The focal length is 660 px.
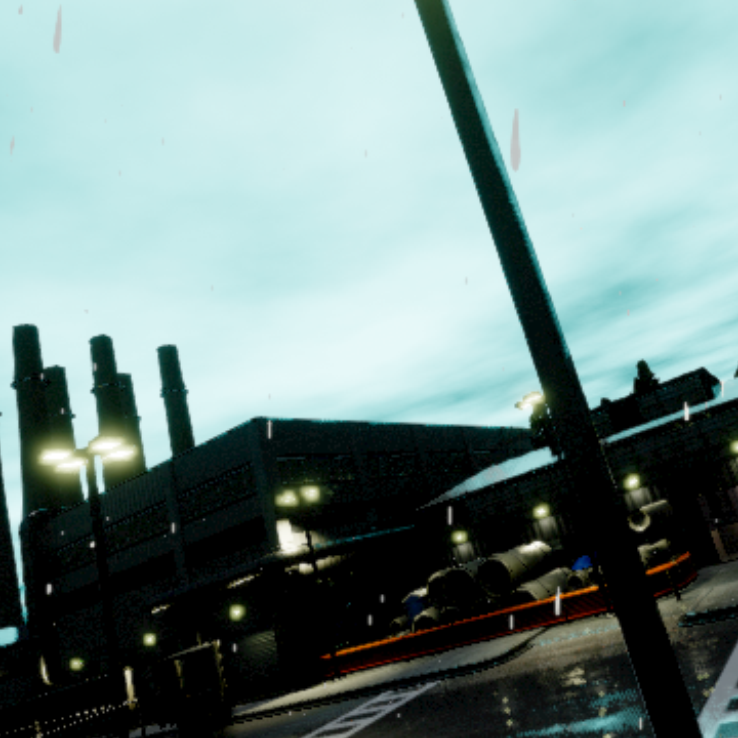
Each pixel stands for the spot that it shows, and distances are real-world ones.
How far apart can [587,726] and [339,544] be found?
26585mm

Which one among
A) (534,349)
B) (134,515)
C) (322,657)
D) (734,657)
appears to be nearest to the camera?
(534,349)

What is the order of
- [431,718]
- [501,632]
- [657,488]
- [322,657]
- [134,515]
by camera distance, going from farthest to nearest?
1. [134,515]
2. [322,657]
3. [657,488]
4. [501,632]
5. [431,718]

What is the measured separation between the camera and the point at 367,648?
34.8 metres

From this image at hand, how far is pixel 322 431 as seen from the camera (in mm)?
44856

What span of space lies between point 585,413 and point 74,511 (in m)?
53.1

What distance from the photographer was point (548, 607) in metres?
28.8

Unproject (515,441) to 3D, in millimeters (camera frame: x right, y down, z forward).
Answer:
(15764, 7757, 67115)

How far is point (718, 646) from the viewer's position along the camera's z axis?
16.8 meters

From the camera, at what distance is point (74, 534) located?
167 feet

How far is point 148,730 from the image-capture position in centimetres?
3895

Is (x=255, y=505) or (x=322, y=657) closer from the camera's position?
(x=322, y=657)

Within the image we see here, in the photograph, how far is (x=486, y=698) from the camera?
66.2ft

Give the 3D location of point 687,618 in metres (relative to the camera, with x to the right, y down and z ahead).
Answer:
(10.99, 8.60, 21.07)

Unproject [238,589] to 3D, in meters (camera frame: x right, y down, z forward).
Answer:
(-7.09, 12.88, 40.23)

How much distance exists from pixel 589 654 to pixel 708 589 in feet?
22.5

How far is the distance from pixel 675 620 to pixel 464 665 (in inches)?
331

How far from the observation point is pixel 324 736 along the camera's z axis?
74.3 feet

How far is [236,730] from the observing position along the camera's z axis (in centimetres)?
3036

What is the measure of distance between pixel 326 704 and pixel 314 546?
1019 centimetres

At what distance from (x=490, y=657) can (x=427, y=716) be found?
5965mm

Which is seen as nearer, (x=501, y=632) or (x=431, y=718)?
(x=431, y=718)

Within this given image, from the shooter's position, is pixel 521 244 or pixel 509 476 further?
pixel 509 476
